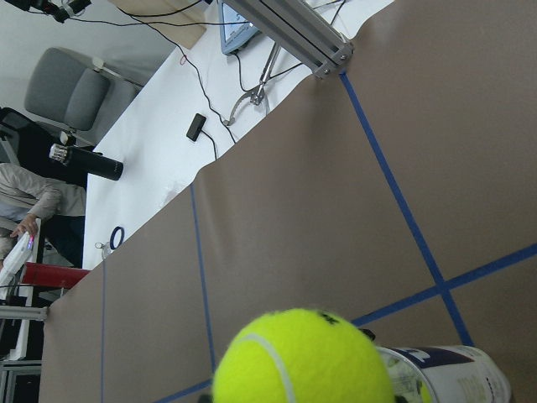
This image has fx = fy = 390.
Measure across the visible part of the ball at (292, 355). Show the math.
Physical size ≈ 5.8 cm
Opposite edges: (223, 355), (379, 355)
Size in pixels = 379 - 223 = 156 px
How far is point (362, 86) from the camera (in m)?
0.571
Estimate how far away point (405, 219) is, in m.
0.473
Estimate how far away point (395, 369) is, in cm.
24.3
